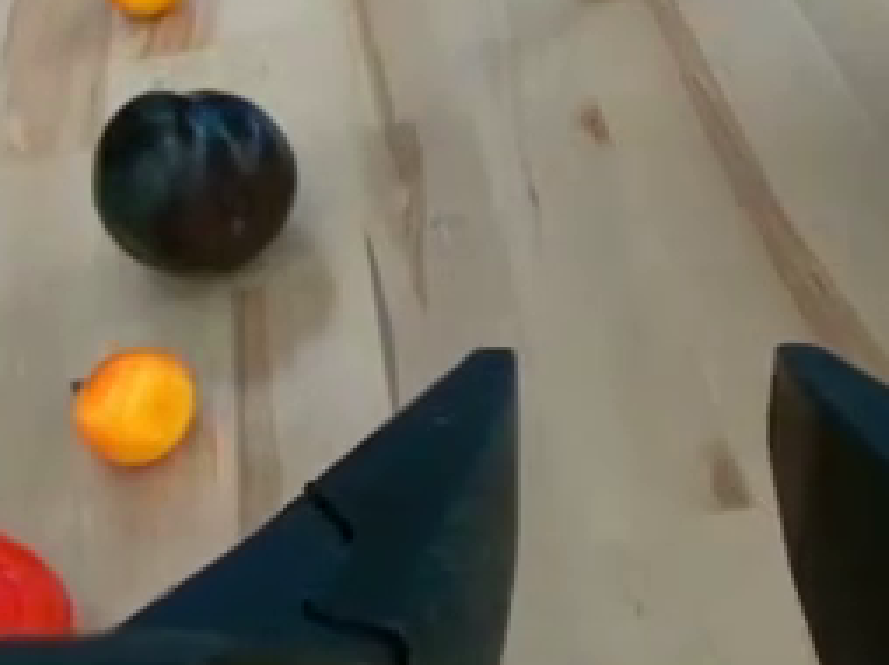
With fingers that open to 0.053 m, is the small orange fruit at pixel <134, 397> too wide for the gripper to close around it? True or false?
False.
Give the horizontal direction the small orange fruit at pixel <134, 397> has to move in to be centred in the image.
Right.
